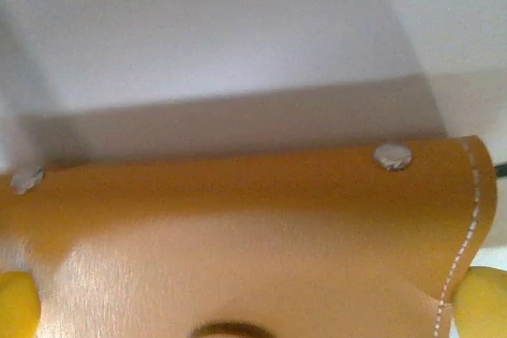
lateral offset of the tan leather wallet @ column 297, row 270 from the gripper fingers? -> My estimate is 1.1 centimetres to the right.
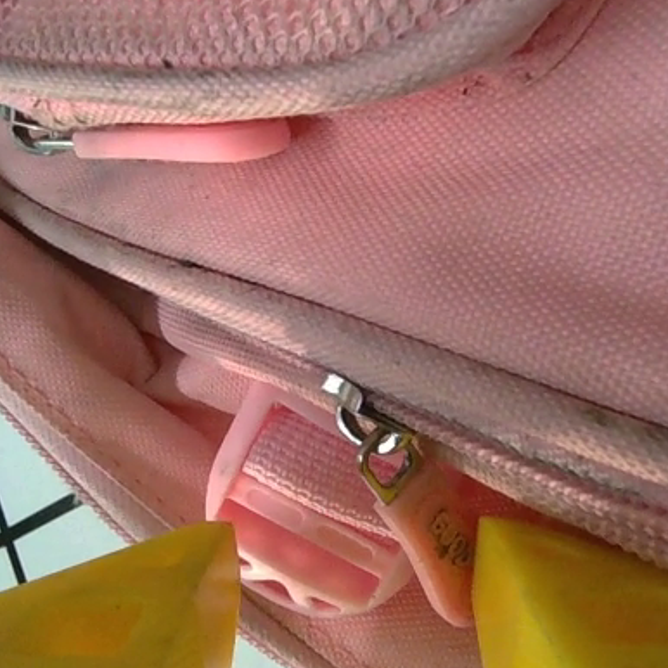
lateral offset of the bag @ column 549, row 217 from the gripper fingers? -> My estimate is 2.0 centimetres to the right.
